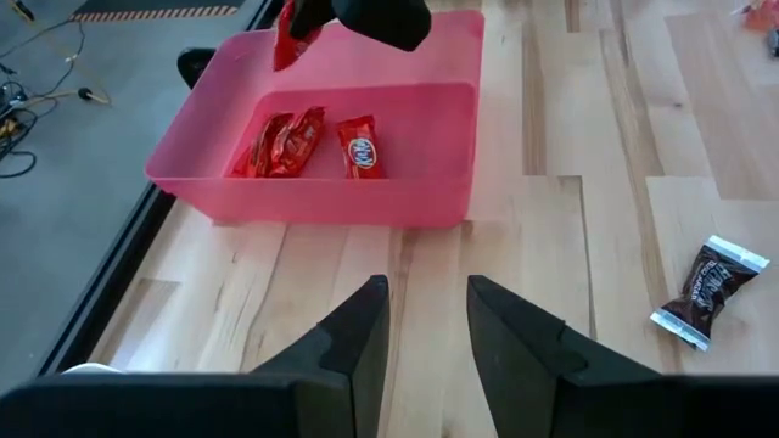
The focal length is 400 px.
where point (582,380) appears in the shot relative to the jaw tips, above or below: Below
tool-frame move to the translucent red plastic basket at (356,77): Left 1.9 in; up 2.3 in; forward 13.0 in
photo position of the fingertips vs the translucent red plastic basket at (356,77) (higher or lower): Lower
